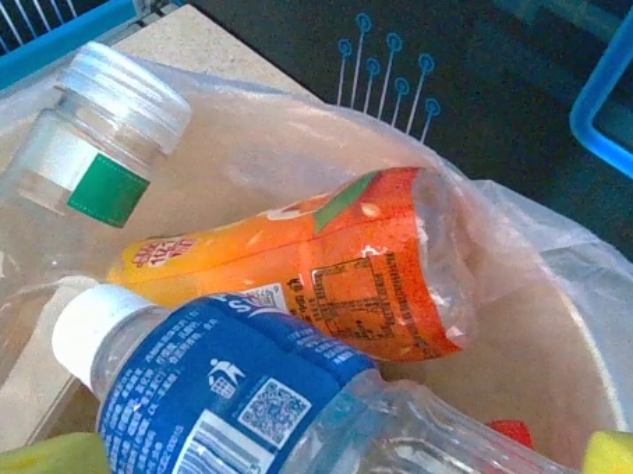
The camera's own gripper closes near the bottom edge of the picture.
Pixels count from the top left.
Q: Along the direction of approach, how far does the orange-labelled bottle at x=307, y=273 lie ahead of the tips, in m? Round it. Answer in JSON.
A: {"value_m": 0.08}
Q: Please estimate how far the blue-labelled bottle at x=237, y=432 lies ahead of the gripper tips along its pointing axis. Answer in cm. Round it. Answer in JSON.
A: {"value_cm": 2}
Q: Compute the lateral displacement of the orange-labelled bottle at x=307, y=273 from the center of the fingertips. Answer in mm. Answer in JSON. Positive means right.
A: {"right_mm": -10}
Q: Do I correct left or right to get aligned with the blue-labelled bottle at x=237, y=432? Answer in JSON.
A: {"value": "left"}
